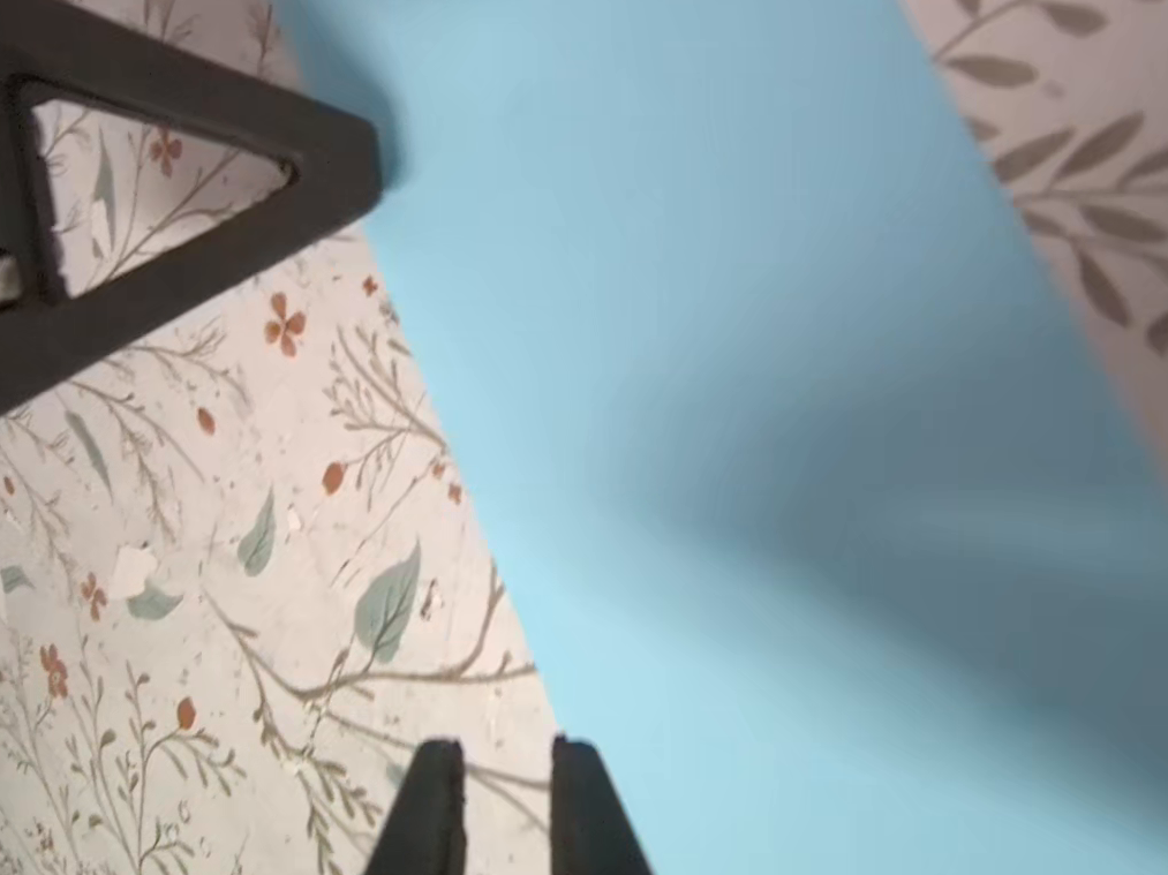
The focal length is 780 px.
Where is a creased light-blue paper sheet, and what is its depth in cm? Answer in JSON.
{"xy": [896, 649], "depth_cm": 11.3}
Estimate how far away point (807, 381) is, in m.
0.117
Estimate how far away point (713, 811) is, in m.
0.132
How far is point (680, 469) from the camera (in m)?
0.130
